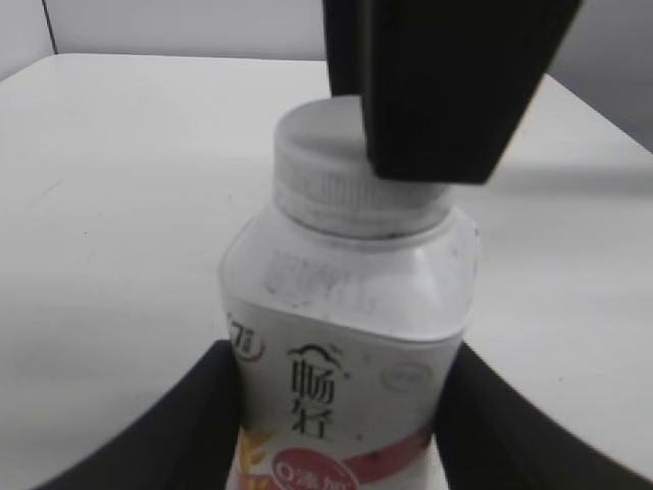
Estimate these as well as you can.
Please report the distance between the lens and the point at 384,427. Roughly is fine. Answer in a sentence.
The distance between the camera and the point at 384,427 comes out to 4 inches.
Estimate the distance between the camera and the point at 5,322. Roughly is fine. Answer in a sentence.
The depth of the point at 5,322 is 9 inches.
Quick one: depth of the point at 453,412? Roughly is fine. Answer in a sentence.
From the viewpoint of this photo, the point at 453,412 is 4 inches away.
Find the depth of the point at 240,351. Roughly is fine. Answer in a sentence.
The picture puts the point at 240,351 at a depth of 4 inches.
Depth of the point at 572,82 from the viewer? Roughly is fine. Answer in a sentence.
The point at 572,82 has a depth from the camera of 23 inches.
distance from camera to the point at 37,205? Roughly is fine. Answer in a sentence.
The point at 37,205 is at a depth of 12 inches.
The point at 223,469 to the point at 453,412, how far? Roughly is fine. Answer in a sentence.
The point at 223,469 and the point at 453,412 are 2 inches apart.
